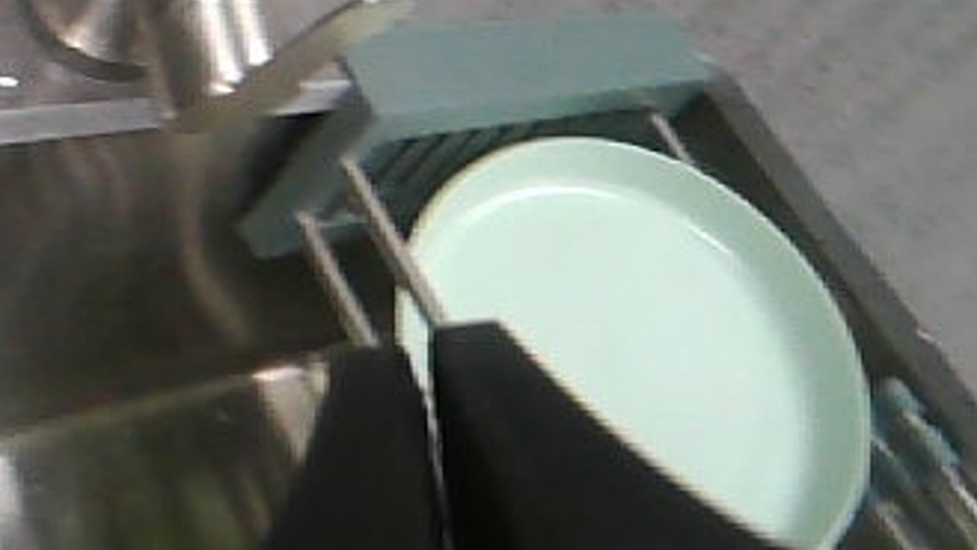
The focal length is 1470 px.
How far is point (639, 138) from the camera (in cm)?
59.4
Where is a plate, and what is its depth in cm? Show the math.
Location: (669, 307)
Edges: (466, 167), (868, 453)
Size in the image = √((868 − 466)² + (453 − 167)²) = 493 px
Actual size ≈ 17.0 cm
Distance from the camera = focal length × actual size / size in the image = 1470 × 17.0 / 493 = 50.7 cm
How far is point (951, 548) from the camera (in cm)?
53.3
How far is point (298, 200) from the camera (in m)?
0.497
